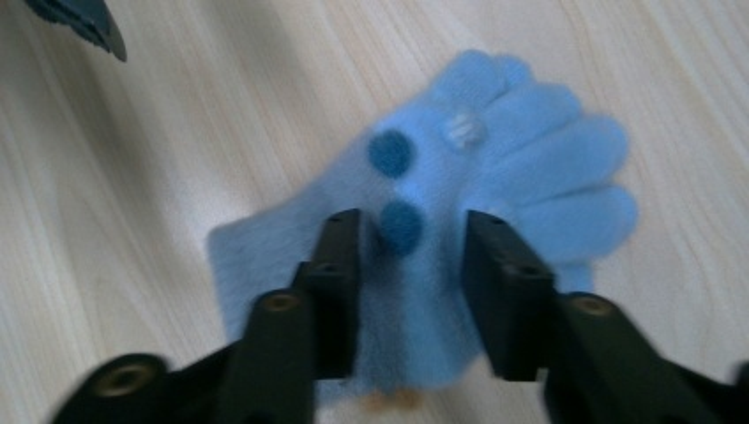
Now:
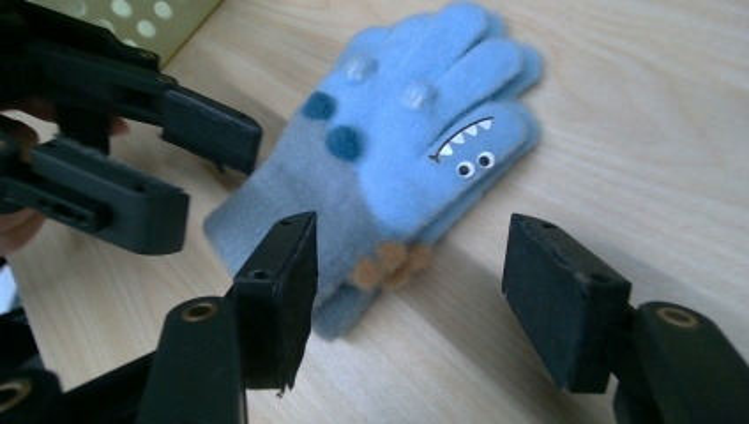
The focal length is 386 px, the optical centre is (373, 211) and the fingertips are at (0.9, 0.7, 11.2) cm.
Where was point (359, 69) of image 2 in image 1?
[467, 137]
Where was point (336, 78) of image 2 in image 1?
[430, 121]
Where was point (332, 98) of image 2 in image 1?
[413, 148]
